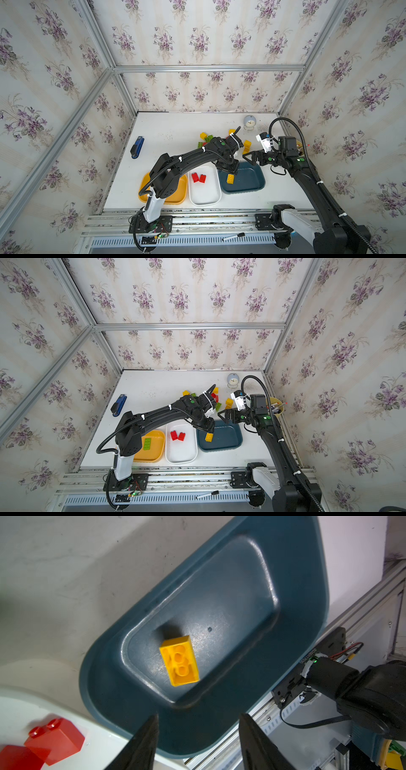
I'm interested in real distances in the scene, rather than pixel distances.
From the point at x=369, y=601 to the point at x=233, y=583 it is 352 millimetres.
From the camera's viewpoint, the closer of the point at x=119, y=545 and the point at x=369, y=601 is the point at x=119, y=545.
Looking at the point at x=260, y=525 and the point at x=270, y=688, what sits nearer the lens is the point at x=260, y=525.
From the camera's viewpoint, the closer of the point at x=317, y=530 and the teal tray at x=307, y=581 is the point at x=317, y=530.
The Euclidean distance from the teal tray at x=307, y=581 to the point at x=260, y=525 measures 80 millimetres.
